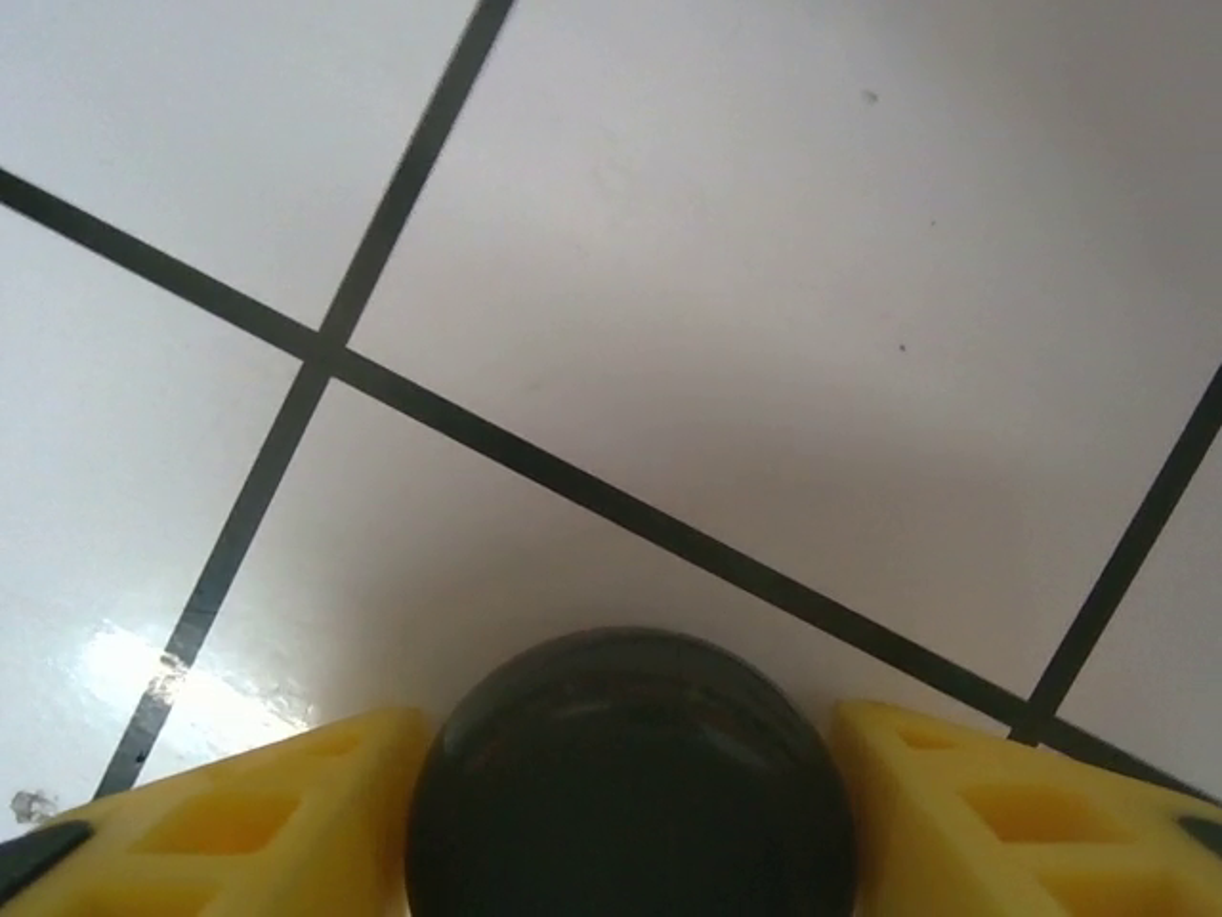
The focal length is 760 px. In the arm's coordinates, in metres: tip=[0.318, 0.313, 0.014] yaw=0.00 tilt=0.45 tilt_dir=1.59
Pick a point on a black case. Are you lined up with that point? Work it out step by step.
Black case: at (640, 774)
Spot straight below the gripper: (627, 744)
Error right in the image ≈ 0.001 m
Error up in the image ≈ 0.003 m
Image right, in the arm's axes = (cos(yaw), sin(yaw)) = (cos(0.00), sin(0.00)) = (1.000, 0.000)
Image up, in the arm's axes = (-sin(yaw), cos(yaw)) = (0.000, 1.000)
Move = error right * image right + error up * image up = 0.001 * (1.000, 0.000) + 0.003 * (0.000, 1.000) = (0.001, 0.003) m
Goal = tip + move = (0.318, 0.313) + (0.001, 0.003) = (0.319, 0.316) m
Length of the move = sqrt(0.001^2 + 0.003^2) = 0.003 m
Lined up (within 0.02 m)? 0.003 < 0.02, so yes
